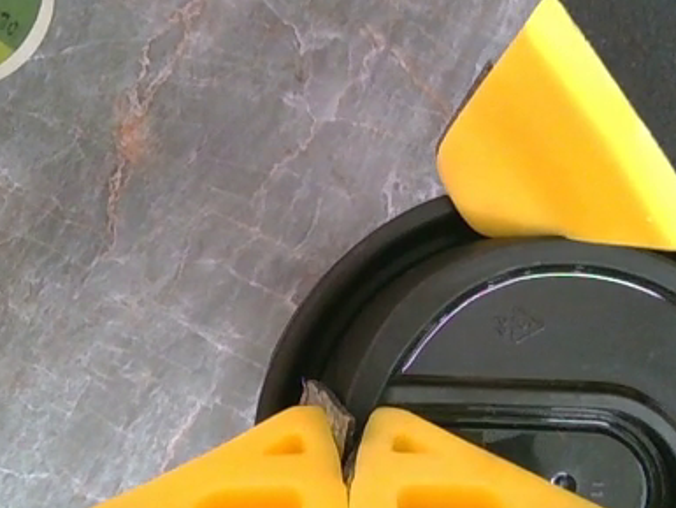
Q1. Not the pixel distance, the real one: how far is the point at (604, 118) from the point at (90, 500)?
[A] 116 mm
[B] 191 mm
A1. B

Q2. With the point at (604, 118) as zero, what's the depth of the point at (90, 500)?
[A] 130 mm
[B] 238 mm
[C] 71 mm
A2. A

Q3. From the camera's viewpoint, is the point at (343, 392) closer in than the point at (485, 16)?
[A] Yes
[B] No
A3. A

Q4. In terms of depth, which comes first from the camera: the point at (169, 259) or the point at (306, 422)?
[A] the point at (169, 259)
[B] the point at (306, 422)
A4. B

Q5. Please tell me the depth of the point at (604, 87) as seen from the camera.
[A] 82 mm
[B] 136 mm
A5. A

